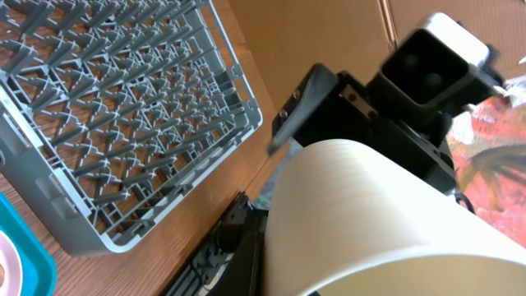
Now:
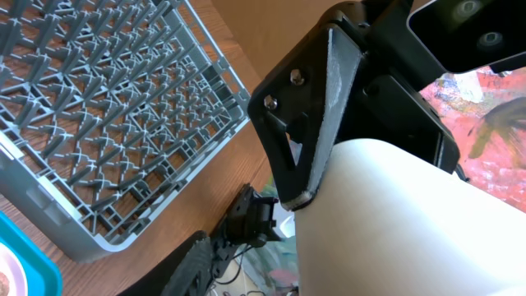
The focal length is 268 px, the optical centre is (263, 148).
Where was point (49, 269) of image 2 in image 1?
[45, 261]
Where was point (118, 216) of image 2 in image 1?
[119, 213]
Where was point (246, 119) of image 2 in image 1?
[253, 129]
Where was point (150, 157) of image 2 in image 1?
[157, 156]
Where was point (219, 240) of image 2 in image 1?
[211, 247]
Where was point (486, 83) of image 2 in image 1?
[478, 128]
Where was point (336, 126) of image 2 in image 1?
moved
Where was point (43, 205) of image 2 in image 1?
[51, 197]
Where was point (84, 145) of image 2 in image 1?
[93, 135]
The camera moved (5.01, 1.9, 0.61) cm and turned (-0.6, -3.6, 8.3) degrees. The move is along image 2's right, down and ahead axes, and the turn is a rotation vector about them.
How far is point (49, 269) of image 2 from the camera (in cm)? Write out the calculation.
Match in image 1: (45, 261)
Lens distortion: small
Without the rotation = (45, 261) rotated by (0.6, 3.6, -8.3) degrees = (90, 280)
Shift in x = 90 - 49 = 41 px
Pixels from centre = 90 - 263 = -173 px
Depth = (focal length * move right - pixels from centre * move ahead) / shift = (268 * 5.01 - (-173) * 0.61) / 41 = (1342.68 - (-105.53)) / 41 = 1448.21 / 41 = 35.3 cm
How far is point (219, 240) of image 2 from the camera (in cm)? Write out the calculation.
Match in image 1: (211, 247)
Lens distortion: small
Without the rotation = (211, 247) rotated by (0.6, 3.6, -8.3) degrees = (243, 248)
Shift in x = 243 - 219 = 24 px
Pixels from centre = 243 - 263 = -20 px
Depth = (focal length * move right - pixels from centre * move ahead) / shift = (268 * 5.01 - (-20) * 0.61) / 24 = (1342.68 - (-12.2)) / 24 = 1354.88 / 24 = 56.5 cm
